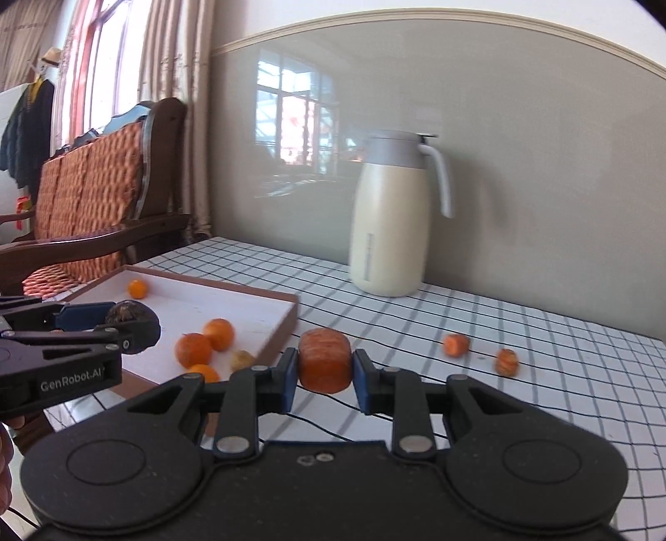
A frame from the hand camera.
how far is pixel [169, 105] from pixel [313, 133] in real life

Approx. 422 millimetres

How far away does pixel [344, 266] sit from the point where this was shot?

Approx. 642 millimetres

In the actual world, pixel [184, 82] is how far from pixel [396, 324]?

Approx. 839 millimetres

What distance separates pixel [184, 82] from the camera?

Approx. 677 millimetres

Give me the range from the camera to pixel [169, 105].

Approx. 660 millimetres

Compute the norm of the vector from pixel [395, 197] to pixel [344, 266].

Approx. 218 millimetres

